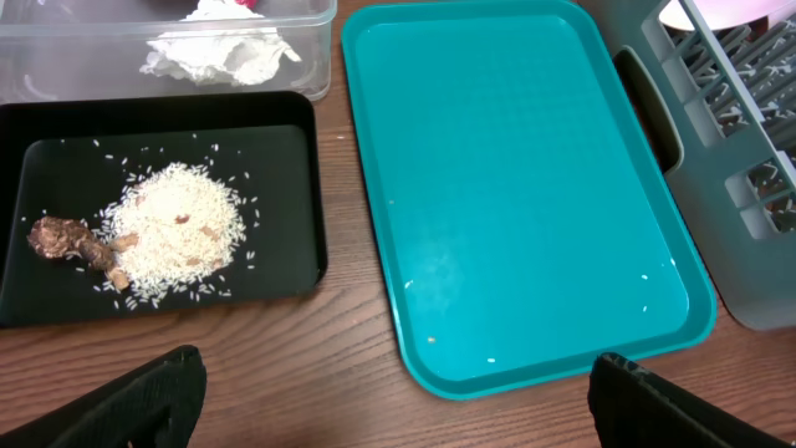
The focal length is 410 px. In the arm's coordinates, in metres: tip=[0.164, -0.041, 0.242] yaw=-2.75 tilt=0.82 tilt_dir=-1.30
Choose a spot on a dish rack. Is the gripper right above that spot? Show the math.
Dish rack: at (709, 80)
Spot straight below the gripper: (356, 373)
Offset right in the image ~ 0.319 m
Offset up in the image ~ 0.264 m
Image right, in the arm's axes = (cos(yaw), sin(yaw)) = (cos(-2.75), sin(-2.75)) = (-0.924, -0.382)
Image up, in the arm's axes = (-sin(yaw), cos(yaw)) = (0.382, -0.924)
Move = offset right * image right + offset up * image up = 0.319 * (-0.924, -0.382) + 0.264 * (0.382, -0.924) = (-0.194, -0.366) m
New position = tip + move = (0.164, -0.041) + (-0.194, -0.366) = (-0.030, -0.407) m
Distance to move = sqrt((-0.194)**2 + (-0.366)**2) = 0.414 m
Lined up (within 0.02 m)? 0.414 >= 0.02, so no
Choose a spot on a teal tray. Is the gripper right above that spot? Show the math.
Teal tray: at (542, 265)
Spot straight below the gripper: (356, 373)
Offset right in the image ~ 0.169 m
Offset up in the image ~ 0.097 m
Image right, in the arm's axes = (cos(yaw), sin(yaw)) = (cos(-2.75), sin(-2.75)) = (-0.924, -0.382)
Image up, in the arm's axes = (-sin(yaw), cos(yaw)) = (0.382, -0.924)
Move = offset right * image right + offset up * image up = 0.169 * (-0.924, -0.382) + 0.097 * (0.382, -0.924) = (-0.119, -0.154) m
New position = tip + move = (0.164, -0.041) + (-0.119, -0.154) = (0.045, -0.195) m
Distance to move = sqrt((-0.119)**2 + (-0.154)**2) = 0.195 m
Lined up (within 0.02 m)? 0.195 >= 0.02, so no
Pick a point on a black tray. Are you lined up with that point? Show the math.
Black tray: at (62, 178)
Spot straight below the gripper: (356, 373)
Offset right in the image ~ -0.263 m
Offset up in the image ~ 0.156 m
Image right, in the arm's axes = (cos(yaw), sin(yaw)) = (cos(-2.75), sin(-2.75)) = (-0.924, -0.382)
Image up, in the arm's axes = (-sin(yaw), cos(yaw)) = (0.382, -0.924)
Move = offset right * image right + offset up * image up = -0.263 * (-0.924, -0.382) + 0.156 * (0.382, -0.924) = (0.303, -0.044) m
New position = tip + move = (0.164, -0.041) + (0.303, -0.044) = (0.467, -0.085) m
Distance to move = sqrt(0.303**2 + (-0.044)**2) = 0.306 m
Lined up (within 0.02 m)? 0.306 >= 0.02, so no
